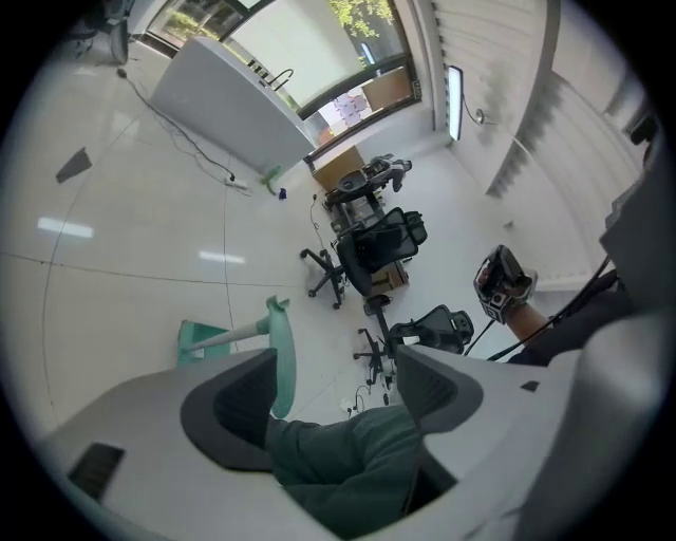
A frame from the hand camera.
depth of the point at (358,248)
Report lengths in cm. Number only.

253

The point at (404,220) — depth in cm? Number only.

252

Now find how far the point at (416,154) is from the point at (350,302). Report lengths in cm. Number only.

549

I'm trying to figure out how much farther back the point at (416,154) is than the point at (430,336). Any idea in cm? Number only.

239

What is the distance between the point at (358,248) and the point at (404,220), measured point to point in cm? Number only.

92

Which is farther out, the point at (436,221) or the point at (350,302)?

point at (436,221)

For this image, determine the depth of the point at (370,187). Report lengths in cm. Number only.

391

